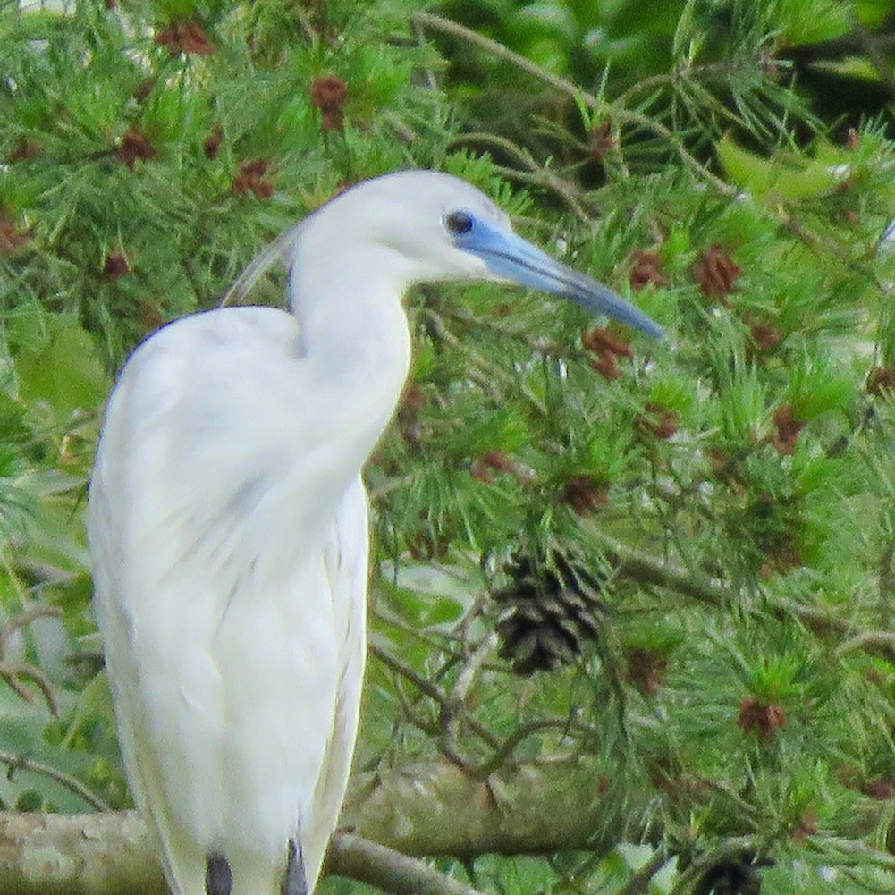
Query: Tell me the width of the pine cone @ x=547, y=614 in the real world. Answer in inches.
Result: 1.7
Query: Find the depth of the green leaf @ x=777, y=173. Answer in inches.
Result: 48.1
